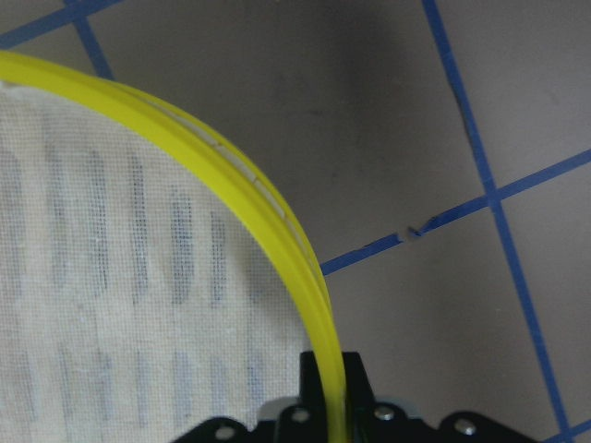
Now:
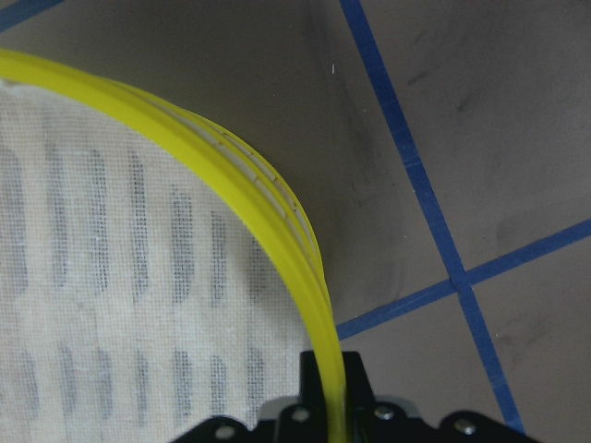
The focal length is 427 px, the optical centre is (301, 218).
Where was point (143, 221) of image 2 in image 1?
moved
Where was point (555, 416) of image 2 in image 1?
hidden
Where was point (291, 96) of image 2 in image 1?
hidden
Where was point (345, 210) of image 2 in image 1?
hidden
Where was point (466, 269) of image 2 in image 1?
hidden
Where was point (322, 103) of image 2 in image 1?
hidden
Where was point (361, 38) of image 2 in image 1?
hidden
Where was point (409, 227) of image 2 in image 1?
hidden
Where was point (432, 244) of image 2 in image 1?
hidden
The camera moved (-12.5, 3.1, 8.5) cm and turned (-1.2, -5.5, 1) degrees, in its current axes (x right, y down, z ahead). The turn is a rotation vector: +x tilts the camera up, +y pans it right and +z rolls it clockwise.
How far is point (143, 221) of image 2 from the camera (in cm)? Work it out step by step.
In image 1: it moved, so can't triangulate
Depth by eye ≈ 15.5 cm
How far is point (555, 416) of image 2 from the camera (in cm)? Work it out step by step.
In image 1: hidden, so can't triangulate
Depth by eye ≈ 27.2 cm
